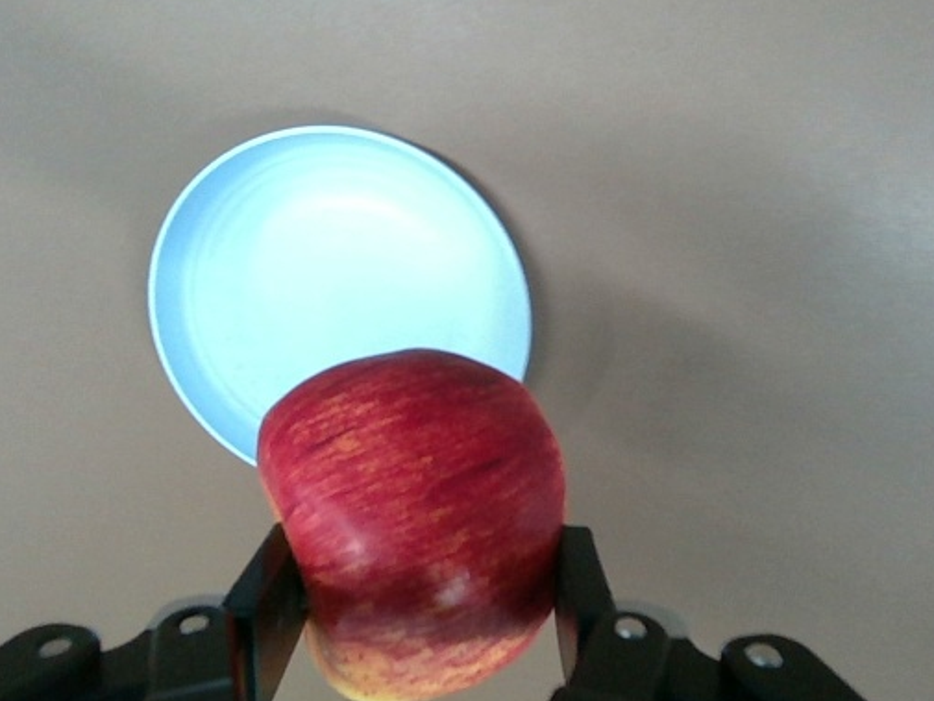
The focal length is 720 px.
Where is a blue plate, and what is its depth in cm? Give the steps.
Location: (324, 282)
Edges: (153, 333), (498, 222)
Size in pixels = sqrt((498 - 153)^2 + (333 - 222)^2) = 362 px
Actual size ≈ 19.3 cm
Depth = focal length * actual size / size in pixels = 720 * 19.3 / 362 = 38.4 cm
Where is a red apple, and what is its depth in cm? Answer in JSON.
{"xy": [417, 520], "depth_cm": 12.8}
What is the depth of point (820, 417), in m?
0.39
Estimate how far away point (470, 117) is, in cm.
35.7
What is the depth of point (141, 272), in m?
0.40
